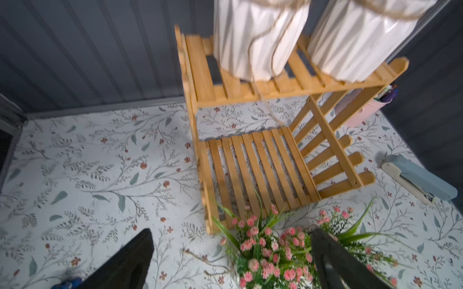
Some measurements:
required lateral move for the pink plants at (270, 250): Right
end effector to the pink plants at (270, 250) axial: 80mm
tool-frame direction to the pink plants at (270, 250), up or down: Down
